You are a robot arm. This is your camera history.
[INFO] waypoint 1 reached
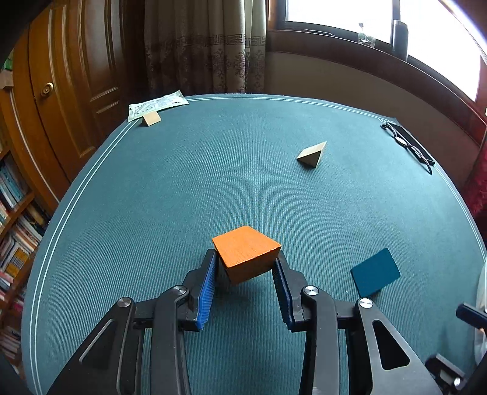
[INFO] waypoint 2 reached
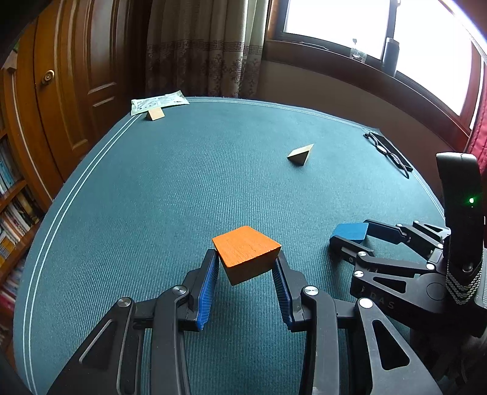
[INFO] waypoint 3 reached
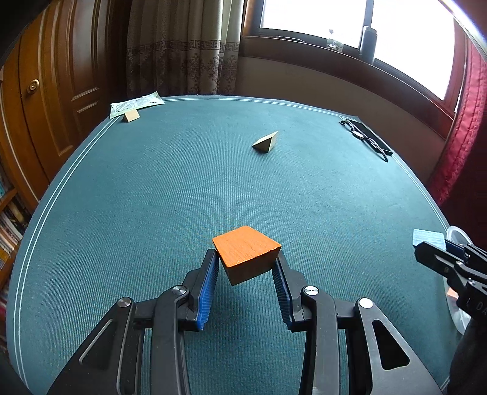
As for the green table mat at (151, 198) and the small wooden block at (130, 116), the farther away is the small wooden block.
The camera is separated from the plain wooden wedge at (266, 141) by 10.4 inches.
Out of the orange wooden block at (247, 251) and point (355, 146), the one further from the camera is point (355, 146).
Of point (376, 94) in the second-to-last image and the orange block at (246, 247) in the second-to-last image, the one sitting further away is point (376, 94) in the second-to-last image.
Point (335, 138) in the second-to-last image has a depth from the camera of 14.2 inches.
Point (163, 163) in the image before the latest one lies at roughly 9.2 inches from the camera.
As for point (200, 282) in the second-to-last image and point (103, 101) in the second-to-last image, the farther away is point (103, 101) in the second-to-last image.
